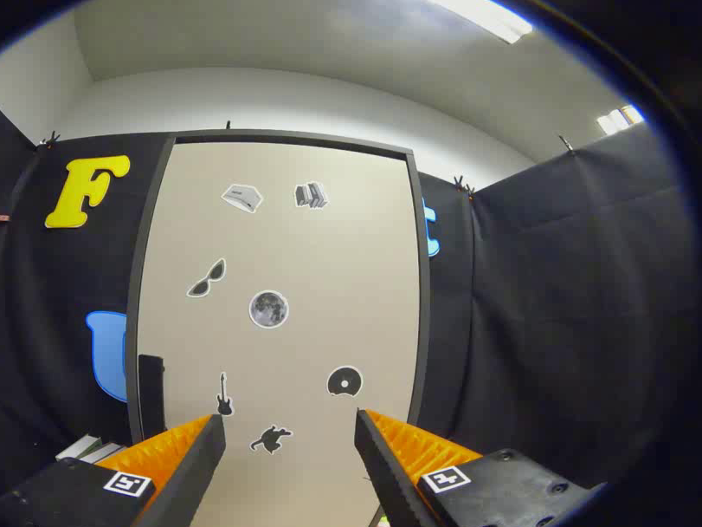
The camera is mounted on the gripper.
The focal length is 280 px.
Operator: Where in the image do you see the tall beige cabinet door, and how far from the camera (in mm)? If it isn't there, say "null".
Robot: (282,317), 310 mm
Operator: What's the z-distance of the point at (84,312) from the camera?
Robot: 479 mm.
